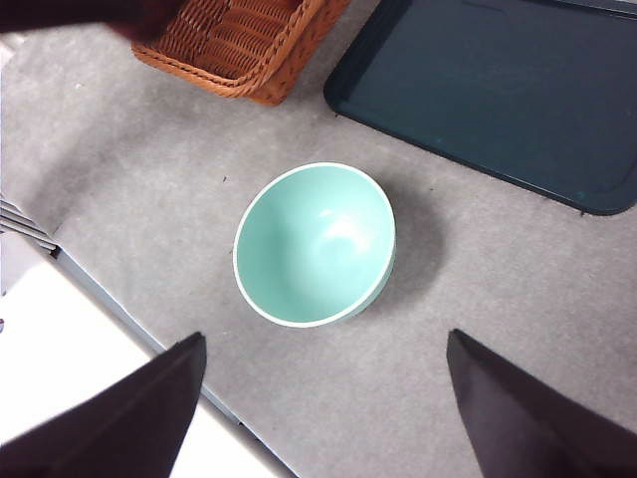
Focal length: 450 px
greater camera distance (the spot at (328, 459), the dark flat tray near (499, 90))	The dark flat tray near (499, 90).
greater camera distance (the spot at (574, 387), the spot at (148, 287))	The spot at (148, 287).
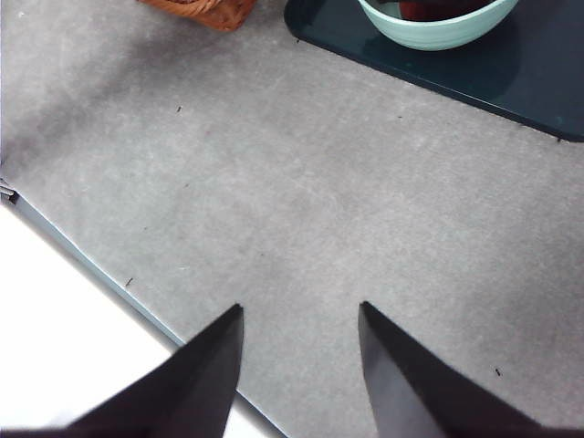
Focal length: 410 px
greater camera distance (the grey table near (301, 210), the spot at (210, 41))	The spot at (210, 41).
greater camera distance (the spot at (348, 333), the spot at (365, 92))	The spot at (365, 92).
